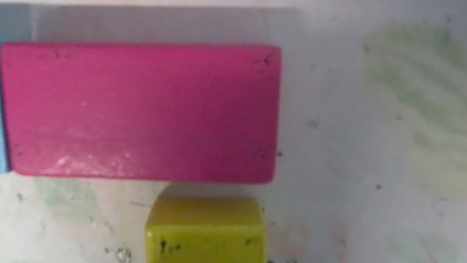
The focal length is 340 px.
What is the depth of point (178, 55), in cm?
7.0
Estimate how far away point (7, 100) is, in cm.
7.3
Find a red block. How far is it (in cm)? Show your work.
Position in the image: (142, 111)
Opposite edges: (4, 111), (277, 114)
Size in pixels = √((277 - 4)² + (114 - 111)²) = 273 px
True size ≈ 5.9 cm
Distance = focal length × true size / size in pixels = 340 × 5.9 / 273 = 7.3 cm
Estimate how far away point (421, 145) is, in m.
0.085
